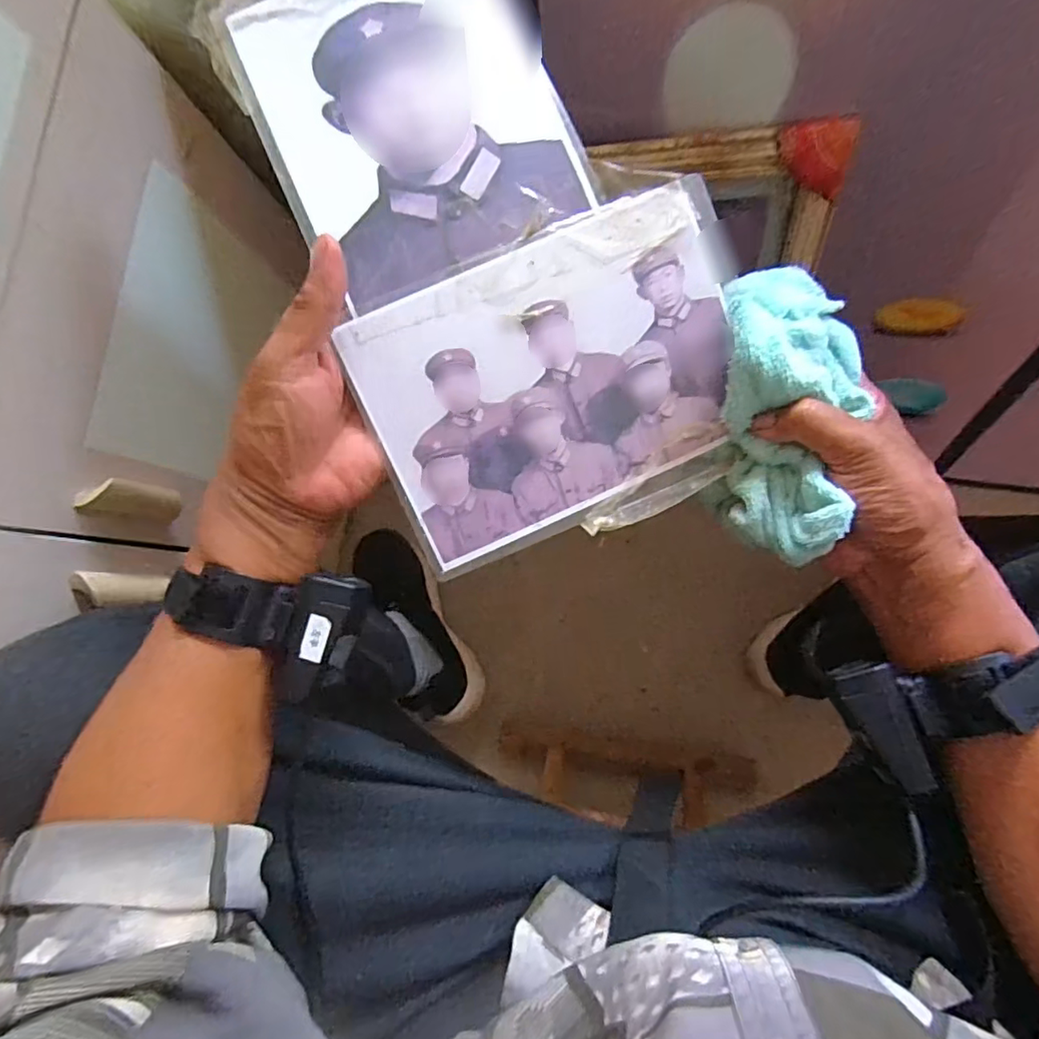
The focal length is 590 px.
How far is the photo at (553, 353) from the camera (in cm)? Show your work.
Opposite edges: (365, 420), (728, 255)
True size ≈ 22.7 cm
Apparent size = √((728 − 365)² + (420 − 255)²) = 399 px
Distance from the camera = focal length × true size ÷ apparent size = 590 × 22.7 ÷ 399 = 33.6 cm
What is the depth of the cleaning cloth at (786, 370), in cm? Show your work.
Opposite edges: (803, 269), (784, 561)
True size ≈ 16.9 cm
Apparent size = √((803 − 784)² + (561 − 269)²) = 293 px
Distance from the camera = focal length × true size ÷ apparent size = 590 × 16.9 ÷ 293 = 34.0 cm
